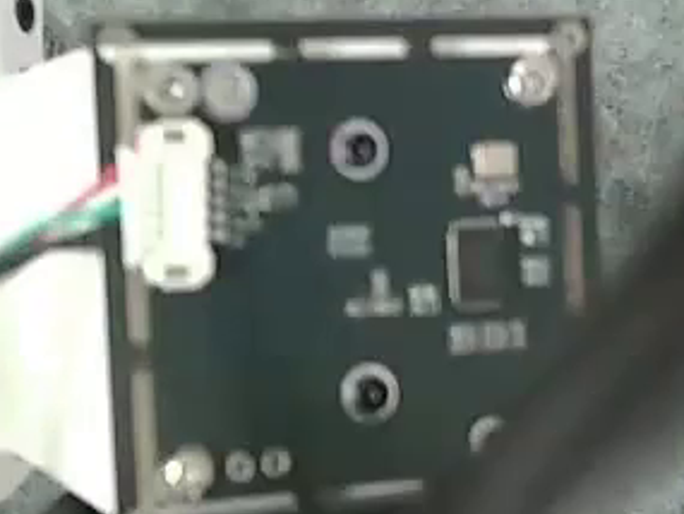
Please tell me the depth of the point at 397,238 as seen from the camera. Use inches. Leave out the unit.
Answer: 3.9
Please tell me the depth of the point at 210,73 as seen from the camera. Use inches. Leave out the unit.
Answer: 3.7
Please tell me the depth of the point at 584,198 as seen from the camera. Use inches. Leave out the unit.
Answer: 4.1
